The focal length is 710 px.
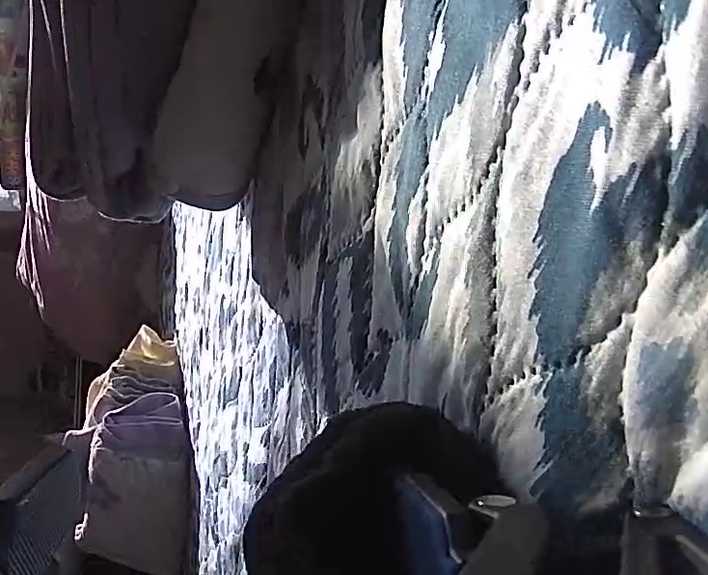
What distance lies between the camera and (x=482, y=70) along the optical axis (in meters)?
0.146

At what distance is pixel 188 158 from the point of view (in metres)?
0.368

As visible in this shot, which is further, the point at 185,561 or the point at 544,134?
the point at 185,561

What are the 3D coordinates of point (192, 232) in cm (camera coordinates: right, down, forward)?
(-17.6, -6.0, 77.3)

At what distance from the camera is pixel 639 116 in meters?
0.101

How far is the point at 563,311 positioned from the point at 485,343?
3.1 centimetres

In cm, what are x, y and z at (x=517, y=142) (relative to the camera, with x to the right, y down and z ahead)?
(3.2, -2.8, 13.5)

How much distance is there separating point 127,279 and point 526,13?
1348 millimetres

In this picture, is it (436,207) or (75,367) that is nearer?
(436,207)

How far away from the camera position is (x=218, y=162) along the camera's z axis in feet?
1.220

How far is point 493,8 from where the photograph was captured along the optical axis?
0.461 ft

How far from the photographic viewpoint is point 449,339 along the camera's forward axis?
16.4 cm

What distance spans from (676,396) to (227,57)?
286 mm

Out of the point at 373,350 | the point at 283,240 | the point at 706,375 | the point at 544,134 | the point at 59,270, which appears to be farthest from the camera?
the point at 59,270

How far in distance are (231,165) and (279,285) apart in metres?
0.074

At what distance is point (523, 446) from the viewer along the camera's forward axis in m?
0.133

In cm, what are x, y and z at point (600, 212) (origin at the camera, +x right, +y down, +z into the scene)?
(4.0, -1.2, 11.2)

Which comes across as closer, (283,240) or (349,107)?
(349,107)

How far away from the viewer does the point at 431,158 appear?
0.575ft

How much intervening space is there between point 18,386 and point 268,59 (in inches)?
93.76

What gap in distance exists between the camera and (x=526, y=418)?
13.3 centimetres

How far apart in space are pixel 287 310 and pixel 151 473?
0.578 metres

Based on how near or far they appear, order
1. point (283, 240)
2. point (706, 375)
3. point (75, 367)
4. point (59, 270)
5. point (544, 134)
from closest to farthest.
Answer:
1. point (706, 375)
2. point (544, 134)
3. point (283, 240)
4. point (59, 270)
5. point (75, 367)
